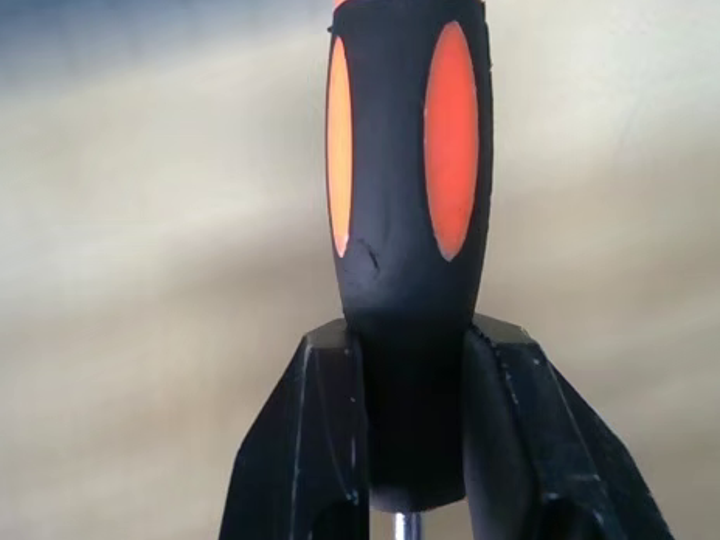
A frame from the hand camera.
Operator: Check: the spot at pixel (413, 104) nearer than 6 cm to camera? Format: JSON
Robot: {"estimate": false}
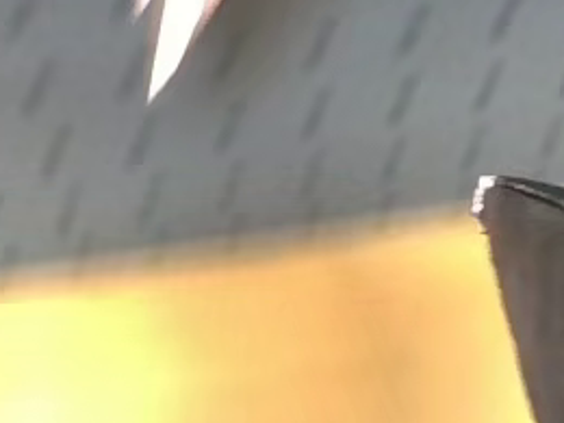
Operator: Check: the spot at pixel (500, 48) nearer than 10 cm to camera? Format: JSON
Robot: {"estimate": false}
